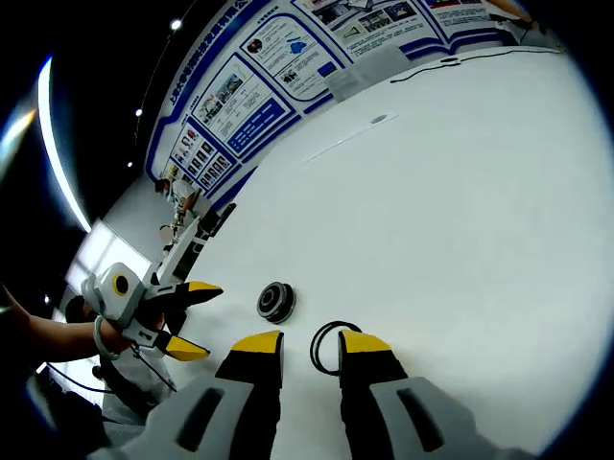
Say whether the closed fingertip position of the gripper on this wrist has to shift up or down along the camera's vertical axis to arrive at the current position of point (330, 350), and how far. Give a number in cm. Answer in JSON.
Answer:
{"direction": "down", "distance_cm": 2.6}

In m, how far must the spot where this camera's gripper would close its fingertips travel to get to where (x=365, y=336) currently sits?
0.039

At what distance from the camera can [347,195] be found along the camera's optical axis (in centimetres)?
26.6

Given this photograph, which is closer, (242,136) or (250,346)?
(250,346)

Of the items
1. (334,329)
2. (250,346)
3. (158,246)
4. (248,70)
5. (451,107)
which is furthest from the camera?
(158,246)

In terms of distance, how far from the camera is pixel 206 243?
69.6 centimetres

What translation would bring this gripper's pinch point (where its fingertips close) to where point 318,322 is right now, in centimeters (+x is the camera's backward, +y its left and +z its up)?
(-4.0, -0.3, -1.2)

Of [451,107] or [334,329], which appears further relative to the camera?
[451,107]

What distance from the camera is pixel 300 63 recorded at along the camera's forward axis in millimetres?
1445

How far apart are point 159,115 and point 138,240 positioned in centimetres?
244.9

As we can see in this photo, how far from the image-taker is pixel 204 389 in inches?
1.77

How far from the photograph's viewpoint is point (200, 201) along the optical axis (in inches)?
85.58

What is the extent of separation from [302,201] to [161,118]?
11.268ft

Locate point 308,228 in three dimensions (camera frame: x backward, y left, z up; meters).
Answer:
(-0.277, 0.003, 0.012)

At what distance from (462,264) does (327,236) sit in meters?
0.154

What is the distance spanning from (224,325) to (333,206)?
23.5 cm

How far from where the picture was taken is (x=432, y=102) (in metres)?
0.282

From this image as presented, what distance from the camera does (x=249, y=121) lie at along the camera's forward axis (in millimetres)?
2085

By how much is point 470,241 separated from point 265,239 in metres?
0.305

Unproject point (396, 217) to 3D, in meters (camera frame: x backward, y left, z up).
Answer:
(-0.184, -0.083, 0.020)

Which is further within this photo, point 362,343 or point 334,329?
point 334,329

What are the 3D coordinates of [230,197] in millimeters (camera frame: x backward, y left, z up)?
(-3260, 1373, 678)

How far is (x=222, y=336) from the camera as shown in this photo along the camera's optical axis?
246 millimetres

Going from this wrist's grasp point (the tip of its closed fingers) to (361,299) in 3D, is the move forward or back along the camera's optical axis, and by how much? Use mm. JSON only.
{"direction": "forward", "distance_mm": 28}

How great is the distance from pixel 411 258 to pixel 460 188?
0.281 feet

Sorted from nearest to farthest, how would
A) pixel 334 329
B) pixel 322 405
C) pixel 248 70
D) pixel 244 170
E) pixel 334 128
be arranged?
1. pixel 322 405
2. pixel 334 329
3. pixel 334 128
4. pixel 248 70
5. pixel 244 170

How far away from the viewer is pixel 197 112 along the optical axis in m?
2.034
